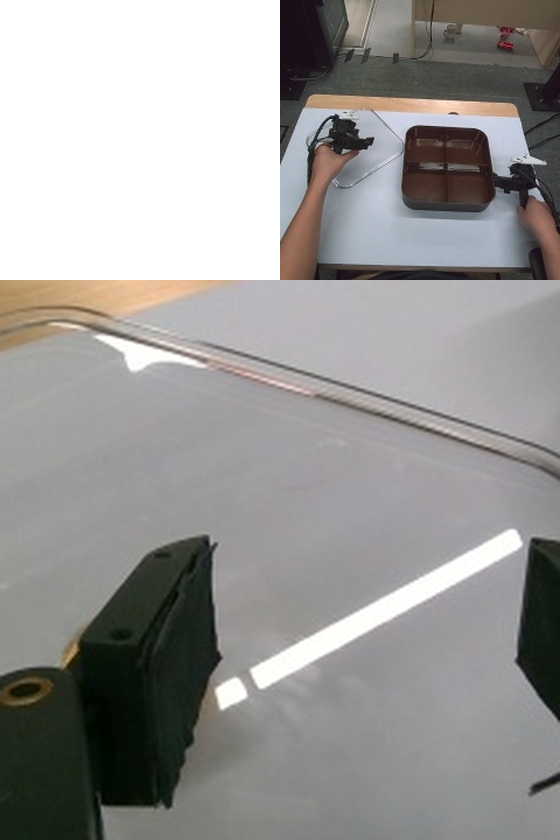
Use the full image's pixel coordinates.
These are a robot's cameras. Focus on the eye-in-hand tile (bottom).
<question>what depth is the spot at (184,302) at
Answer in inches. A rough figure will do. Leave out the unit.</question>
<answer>9</answer>
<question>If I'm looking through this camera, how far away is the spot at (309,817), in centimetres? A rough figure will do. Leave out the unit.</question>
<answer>15</answer>
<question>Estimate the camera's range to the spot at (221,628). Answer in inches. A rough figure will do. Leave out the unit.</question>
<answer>7</answer>
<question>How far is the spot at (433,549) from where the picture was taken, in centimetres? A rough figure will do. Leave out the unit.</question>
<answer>19</answer>
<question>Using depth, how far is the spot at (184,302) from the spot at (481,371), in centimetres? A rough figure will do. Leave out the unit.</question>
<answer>12</answer>
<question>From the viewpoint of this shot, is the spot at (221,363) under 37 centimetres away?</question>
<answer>yes</answer>
